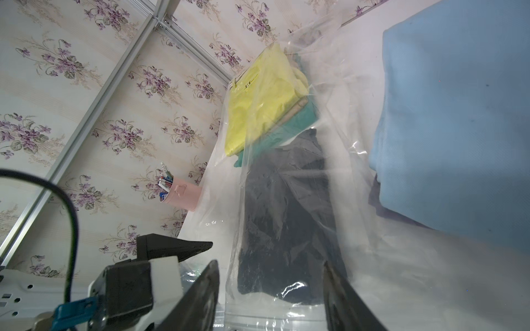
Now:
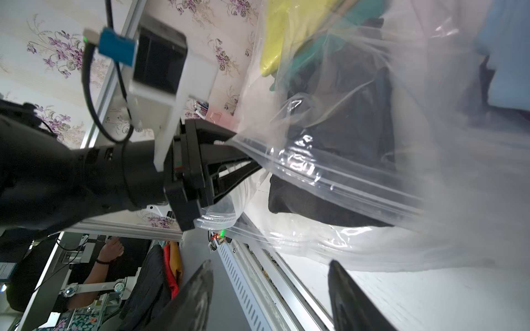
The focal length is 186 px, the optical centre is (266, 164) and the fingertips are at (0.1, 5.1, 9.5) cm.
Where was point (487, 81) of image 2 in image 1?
[378, 191]
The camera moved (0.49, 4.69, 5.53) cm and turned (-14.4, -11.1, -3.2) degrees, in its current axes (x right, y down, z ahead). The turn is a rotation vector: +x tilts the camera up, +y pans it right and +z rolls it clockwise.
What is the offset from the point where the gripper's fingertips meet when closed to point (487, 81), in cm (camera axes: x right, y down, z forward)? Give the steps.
Match in image 1: (378, 191)
Lens distortion: small, but non-square pixels can throw off triangulation
Estimated depth: about 16.8 cm
Right of the camera: about 20.0 cm
Down from the camera: about -7.0 cm
From the fingertips = (right, down, depth) - fingertips = (20.0, -7.0, 16.8) - (0.1, 5.1, 9.5) = (19.9, -12.1, 7.3) cm
Between the fingers? no
